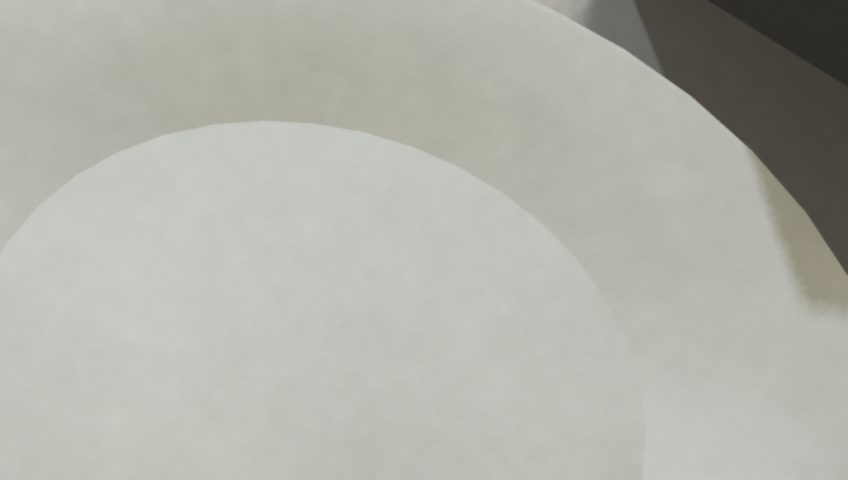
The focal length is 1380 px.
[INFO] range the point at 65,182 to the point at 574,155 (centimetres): 12.6
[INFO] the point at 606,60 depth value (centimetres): 36.5
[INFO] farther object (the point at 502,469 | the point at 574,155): point at 574,155
